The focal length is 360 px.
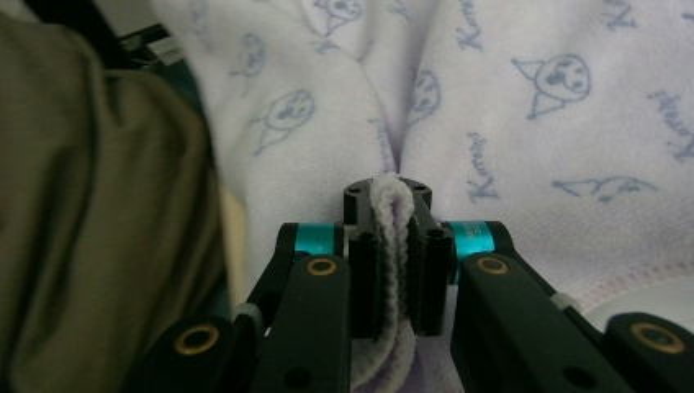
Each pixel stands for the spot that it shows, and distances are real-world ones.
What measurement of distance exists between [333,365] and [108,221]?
20.4 centimetres

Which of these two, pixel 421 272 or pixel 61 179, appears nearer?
pixel 421 272

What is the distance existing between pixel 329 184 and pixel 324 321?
2.85 inches

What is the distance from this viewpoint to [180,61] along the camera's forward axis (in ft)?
1.12

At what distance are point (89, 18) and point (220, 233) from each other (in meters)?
0.31

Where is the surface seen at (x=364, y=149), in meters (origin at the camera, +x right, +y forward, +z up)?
(0.006, 0.127, 0.016)

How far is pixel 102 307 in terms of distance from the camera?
0.18 m

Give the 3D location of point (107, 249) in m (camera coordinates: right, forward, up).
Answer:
(-0.132, 0.195, -0.030)

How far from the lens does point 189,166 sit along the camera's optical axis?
0.806 ft

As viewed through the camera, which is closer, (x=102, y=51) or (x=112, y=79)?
(x=112, y=79)

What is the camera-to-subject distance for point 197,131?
26.8 cm

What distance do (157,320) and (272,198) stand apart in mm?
137

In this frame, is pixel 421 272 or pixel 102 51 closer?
pixel 421 272

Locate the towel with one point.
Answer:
(575, 123)

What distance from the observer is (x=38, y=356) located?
17.6 centimetres

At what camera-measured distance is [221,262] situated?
0.24m

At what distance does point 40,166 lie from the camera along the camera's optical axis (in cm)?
19.7

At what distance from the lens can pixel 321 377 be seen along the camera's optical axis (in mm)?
47
